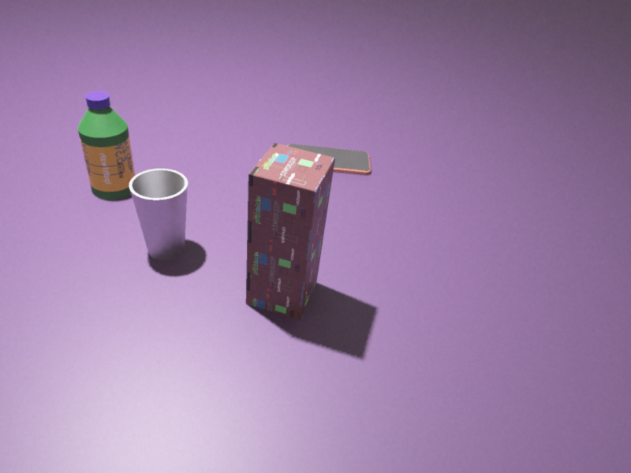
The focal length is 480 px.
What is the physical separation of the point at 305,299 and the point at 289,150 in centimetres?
18.4

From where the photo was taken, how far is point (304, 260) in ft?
1.737

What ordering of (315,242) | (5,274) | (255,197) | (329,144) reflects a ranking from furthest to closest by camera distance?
(329,144), (5,274), (315,242), (255,197)

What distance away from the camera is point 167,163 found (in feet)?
2.725

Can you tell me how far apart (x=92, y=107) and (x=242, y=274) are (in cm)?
30.8

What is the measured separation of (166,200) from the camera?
577 mm

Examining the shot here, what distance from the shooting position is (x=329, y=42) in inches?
55.91

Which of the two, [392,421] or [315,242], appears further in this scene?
[315,242]

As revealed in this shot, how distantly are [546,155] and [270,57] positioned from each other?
72.3 centimetres

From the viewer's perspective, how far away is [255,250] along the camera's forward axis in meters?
0.543

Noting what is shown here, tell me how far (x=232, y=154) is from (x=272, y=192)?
0.415 metres

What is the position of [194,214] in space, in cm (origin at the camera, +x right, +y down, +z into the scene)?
(-18.3, -3.4, 73.1)

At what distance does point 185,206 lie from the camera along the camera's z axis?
61.6cm

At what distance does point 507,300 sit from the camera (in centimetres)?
65.6

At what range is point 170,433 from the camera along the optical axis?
46.5cm

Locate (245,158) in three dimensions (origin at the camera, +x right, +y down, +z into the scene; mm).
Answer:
(-125, -139, 869)

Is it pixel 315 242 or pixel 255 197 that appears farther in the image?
pixel 315 242

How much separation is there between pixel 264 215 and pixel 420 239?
0.316 meters

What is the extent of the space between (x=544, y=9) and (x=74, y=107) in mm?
1955

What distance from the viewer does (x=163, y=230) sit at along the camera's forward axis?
608mm

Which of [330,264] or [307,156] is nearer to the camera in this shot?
[307,156]

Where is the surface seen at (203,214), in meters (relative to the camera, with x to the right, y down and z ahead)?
(-0.170, -0.033, 0.732)

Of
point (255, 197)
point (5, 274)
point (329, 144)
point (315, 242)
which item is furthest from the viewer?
point (329, 144)
